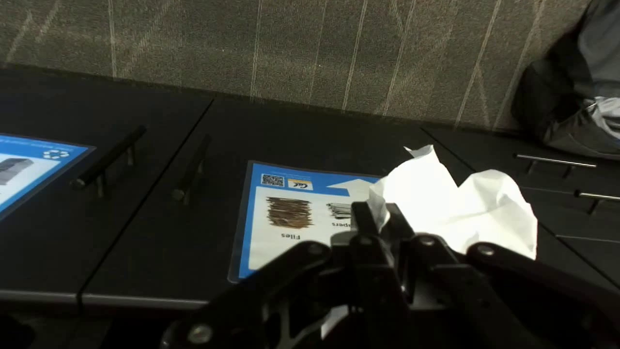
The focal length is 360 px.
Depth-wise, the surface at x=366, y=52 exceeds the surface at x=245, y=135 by 274 mm.
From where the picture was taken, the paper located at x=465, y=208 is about 163 mm away.
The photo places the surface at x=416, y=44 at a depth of 838 mm.
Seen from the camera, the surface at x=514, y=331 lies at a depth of 75 mm.
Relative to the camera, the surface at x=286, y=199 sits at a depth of 389 mm.
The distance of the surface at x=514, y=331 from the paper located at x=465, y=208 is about 93 mm.
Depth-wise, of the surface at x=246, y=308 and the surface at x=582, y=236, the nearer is the surface at x=246, y=308.
